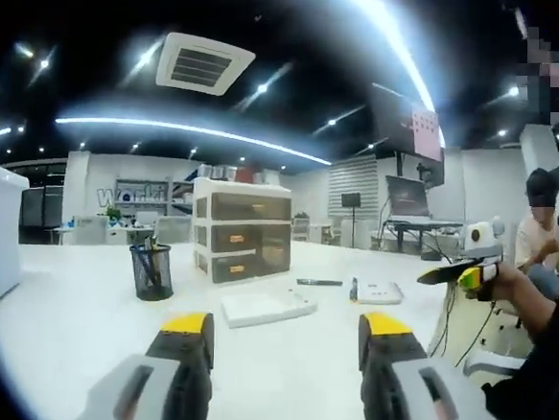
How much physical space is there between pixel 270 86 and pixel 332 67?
94.7 centimetres

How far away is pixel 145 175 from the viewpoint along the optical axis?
437.9 centimetres

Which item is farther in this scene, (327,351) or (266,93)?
(266,93)

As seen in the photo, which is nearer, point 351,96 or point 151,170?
point 351,96

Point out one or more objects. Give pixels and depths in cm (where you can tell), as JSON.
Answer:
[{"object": "dark pen", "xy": [319, 282], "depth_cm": 43.9}, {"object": "white table", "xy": [73, 321]}, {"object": "seated person", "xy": [541, 226]}, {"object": "black mesh pen holder", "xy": [151, 270]}]

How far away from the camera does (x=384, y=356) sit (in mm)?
57

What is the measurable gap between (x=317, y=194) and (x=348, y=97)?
134.29 inches

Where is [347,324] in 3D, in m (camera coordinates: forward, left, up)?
(0.248, -0.098, -0.166)

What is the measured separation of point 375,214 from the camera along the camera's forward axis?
4829mm

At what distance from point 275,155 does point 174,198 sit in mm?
2986

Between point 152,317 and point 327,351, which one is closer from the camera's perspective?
point 327,351

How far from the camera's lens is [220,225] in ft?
1.360

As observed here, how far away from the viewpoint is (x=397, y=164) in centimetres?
100.3

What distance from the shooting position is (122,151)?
3938 millimetres

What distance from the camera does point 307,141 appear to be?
4570 millimetres

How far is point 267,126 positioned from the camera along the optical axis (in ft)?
12.651

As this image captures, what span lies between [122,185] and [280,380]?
5491 mm

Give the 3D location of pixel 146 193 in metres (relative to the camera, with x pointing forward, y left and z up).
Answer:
(4.249, 3.324, 0.449)
